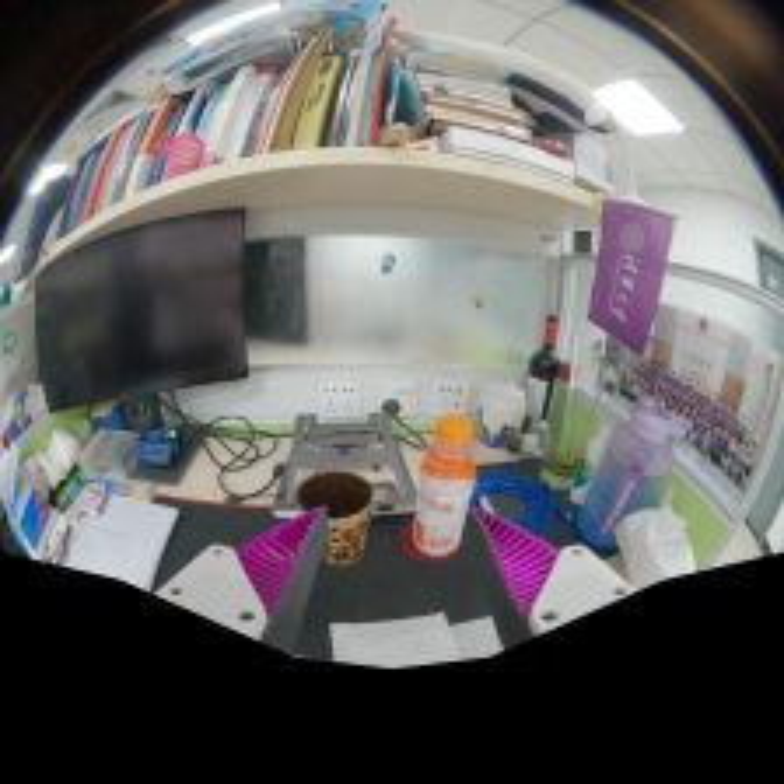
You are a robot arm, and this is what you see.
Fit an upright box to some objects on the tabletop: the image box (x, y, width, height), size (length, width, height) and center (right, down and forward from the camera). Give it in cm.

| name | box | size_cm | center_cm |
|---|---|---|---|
| patterned paper cup | [298, 472, 73, 95] | [8.6, 8.4, 10.4] | [-7.2, 16.5, 35.3] |

